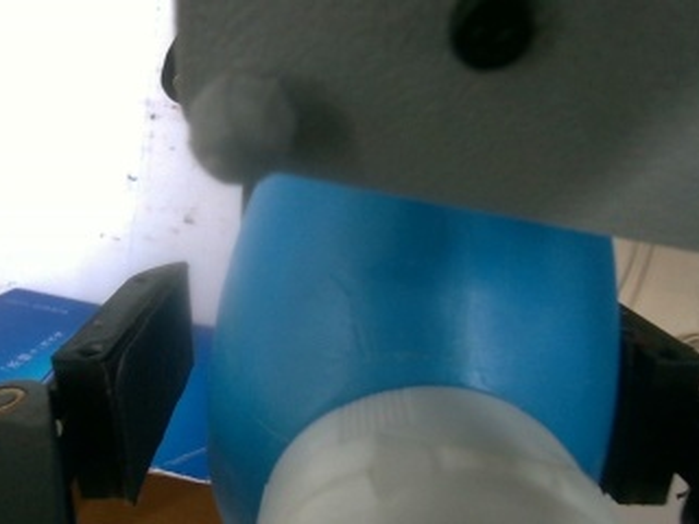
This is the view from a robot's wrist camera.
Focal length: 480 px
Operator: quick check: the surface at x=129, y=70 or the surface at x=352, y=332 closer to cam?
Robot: surface at x=352, y=332
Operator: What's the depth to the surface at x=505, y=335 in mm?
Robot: 68
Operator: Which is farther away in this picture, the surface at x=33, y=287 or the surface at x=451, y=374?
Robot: surface at x=33, y=287
